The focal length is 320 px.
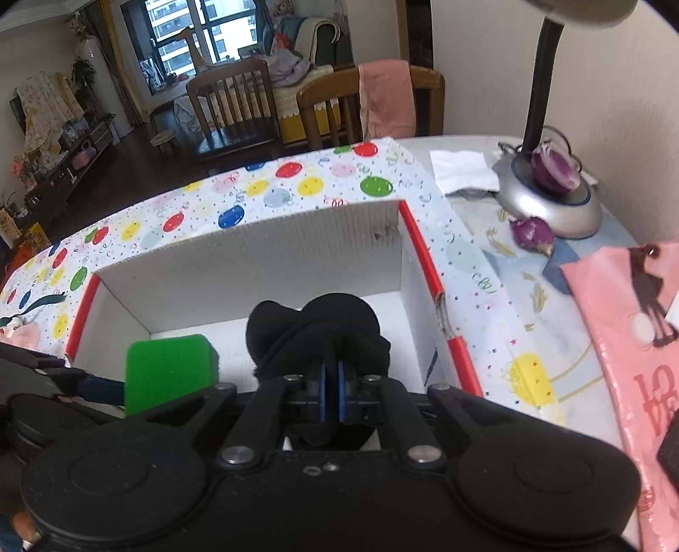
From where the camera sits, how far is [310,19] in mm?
1590

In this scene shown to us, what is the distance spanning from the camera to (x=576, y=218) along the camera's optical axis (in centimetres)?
29.7

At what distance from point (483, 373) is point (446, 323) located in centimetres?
10.8

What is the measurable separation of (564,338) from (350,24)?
1.88 m

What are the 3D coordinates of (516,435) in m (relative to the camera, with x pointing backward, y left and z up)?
(-0.056, -0.040, -0.032)

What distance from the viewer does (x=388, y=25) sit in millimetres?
1338

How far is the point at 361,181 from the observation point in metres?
0.42

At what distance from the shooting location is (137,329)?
0.28 m

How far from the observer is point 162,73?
10.759 ft

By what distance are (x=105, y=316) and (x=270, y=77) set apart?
1.62m

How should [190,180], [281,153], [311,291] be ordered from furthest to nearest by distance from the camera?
[190,180] > [281,153] > [311,291]

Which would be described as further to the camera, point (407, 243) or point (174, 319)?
point (174, 319)

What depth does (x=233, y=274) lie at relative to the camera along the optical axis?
255mm

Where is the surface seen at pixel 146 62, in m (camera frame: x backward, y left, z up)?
(-3.058, 2.720, 3.292)

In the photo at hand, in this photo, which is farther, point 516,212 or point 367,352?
point 516,212

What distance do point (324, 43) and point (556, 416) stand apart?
1.94 m

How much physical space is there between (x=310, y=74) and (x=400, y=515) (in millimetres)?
1837

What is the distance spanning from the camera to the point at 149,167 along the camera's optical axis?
2.39 m

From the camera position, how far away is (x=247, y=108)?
1.48 meters

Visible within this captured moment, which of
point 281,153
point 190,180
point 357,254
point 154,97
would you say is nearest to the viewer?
point 357,254

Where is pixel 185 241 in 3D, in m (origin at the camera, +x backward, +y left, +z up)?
(-0.224, 0.115, 0.037)

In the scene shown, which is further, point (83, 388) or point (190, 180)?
point (190, 180)

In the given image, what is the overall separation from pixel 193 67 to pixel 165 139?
1843mm
